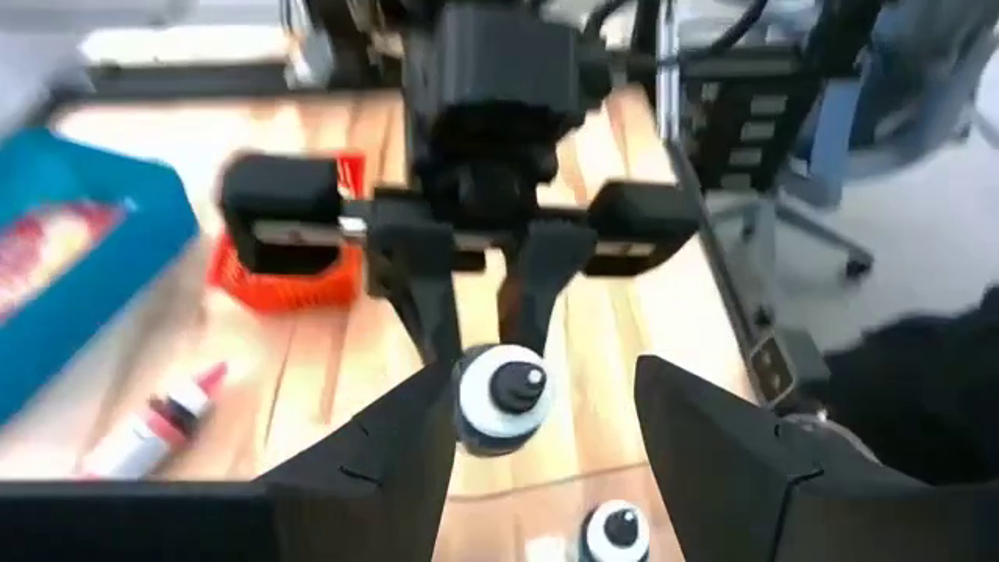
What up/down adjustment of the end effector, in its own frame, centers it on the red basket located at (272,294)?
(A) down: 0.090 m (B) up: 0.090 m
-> A
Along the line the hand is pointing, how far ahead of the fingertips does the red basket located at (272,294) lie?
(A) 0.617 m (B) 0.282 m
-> B
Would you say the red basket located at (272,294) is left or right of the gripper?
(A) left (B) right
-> A
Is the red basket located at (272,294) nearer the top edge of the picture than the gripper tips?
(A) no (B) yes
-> B
